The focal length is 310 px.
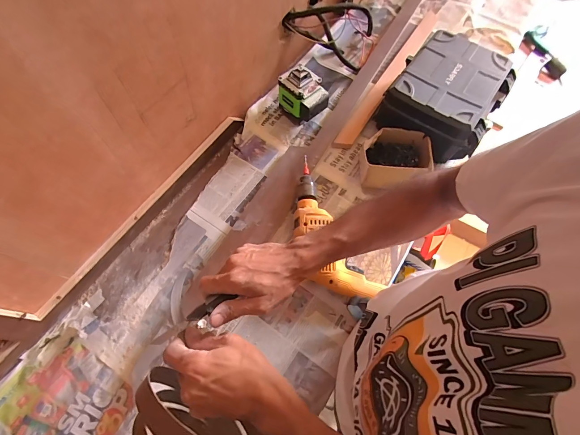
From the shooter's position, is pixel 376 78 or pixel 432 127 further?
pixel 376 78

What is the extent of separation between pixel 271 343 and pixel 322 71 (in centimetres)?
71.3

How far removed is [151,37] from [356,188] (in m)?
0.48

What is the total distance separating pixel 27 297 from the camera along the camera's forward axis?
516 mm

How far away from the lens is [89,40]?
1.277 ft

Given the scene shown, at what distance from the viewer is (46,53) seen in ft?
1.18

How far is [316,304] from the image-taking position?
0.60 meters

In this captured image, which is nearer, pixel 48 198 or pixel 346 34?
pixel 48 198

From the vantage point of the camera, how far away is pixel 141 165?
0.58 meters

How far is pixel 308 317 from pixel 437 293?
1.110 ft

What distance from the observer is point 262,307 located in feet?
1.22

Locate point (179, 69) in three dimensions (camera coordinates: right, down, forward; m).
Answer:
(-0.196, -0.263, 0.541)

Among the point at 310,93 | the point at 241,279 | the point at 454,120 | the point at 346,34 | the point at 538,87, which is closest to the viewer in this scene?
the point at 241,279

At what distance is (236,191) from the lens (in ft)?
2.31

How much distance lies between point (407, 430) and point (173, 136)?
0.60 meters

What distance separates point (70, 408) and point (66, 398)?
0.02 m

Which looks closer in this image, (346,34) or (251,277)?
(251,277)

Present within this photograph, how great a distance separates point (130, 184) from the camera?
0.59 metres

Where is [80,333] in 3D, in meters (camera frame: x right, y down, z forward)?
(-0.379, 0.210, 0.551)

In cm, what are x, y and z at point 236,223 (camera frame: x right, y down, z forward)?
(-11.5, 1.3, 65.4)

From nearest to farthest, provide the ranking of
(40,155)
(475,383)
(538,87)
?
(475,383) → (40,155) → (538,87)

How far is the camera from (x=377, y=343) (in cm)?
42.0

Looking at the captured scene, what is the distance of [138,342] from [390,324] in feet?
1.48
